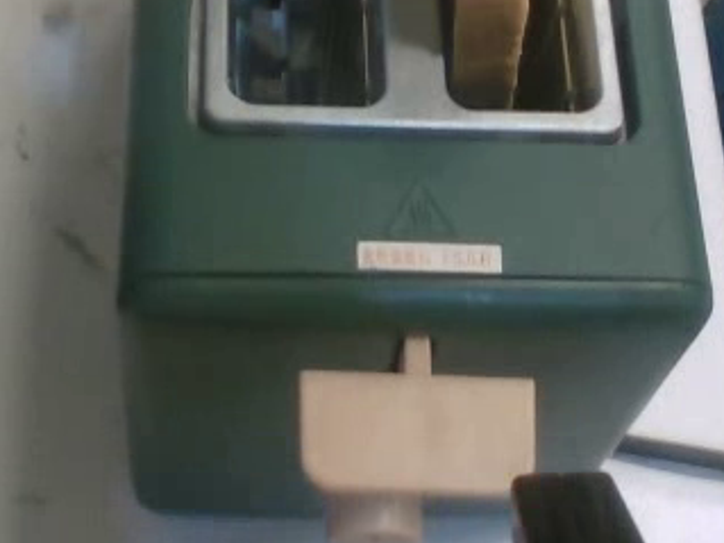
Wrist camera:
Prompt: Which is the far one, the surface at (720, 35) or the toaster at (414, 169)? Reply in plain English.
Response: Of the surface at (720, 35) and the toaster at (414, 169), the camera is farther from the surface at (720, 35).

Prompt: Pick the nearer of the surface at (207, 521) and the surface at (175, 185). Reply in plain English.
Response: Comparing how far the surface at (207, 521) and the surface at (175, 185) are from the camera, the nearer is the surface at (175, 185).

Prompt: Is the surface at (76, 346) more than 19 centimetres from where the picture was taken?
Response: Yes.

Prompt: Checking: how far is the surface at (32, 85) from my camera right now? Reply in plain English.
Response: Looking through the camera, the surface at (32, 85) is about 47.1 centimetres away.

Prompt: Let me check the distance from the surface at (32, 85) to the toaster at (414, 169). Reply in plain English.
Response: As the crow flies, the surface at (32, 85) to the toaster at (414, 169) is 22.3 centimetres.

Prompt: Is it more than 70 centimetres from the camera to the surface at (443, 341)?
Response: No.

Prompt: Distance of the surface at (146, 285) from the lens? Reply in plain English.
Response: Relative to the camera, the surface at (146, 285) sits at a depth of 27.5 centimetres.

